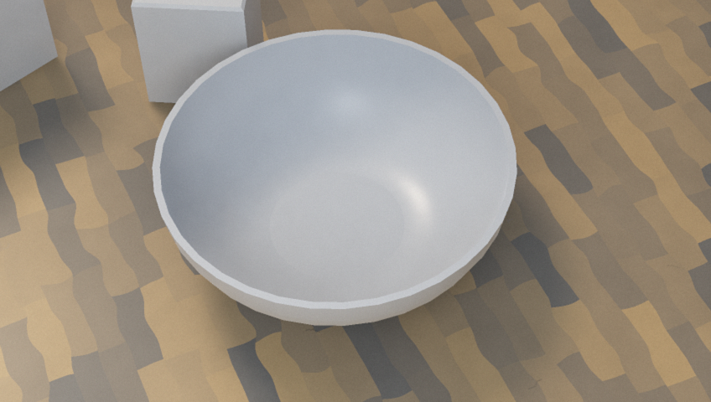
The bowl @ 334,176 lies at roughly 0.598 m from the camera.
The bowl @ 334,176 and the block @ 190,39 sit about 0.086 m from each other.
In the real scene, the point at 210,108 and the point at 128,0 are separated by 0.119 m, point to point.
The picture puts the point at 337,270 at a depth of 0.567 m.
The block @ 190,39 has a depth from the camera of 0.596 m.
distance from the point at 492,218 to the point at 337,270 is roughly 0.068 m
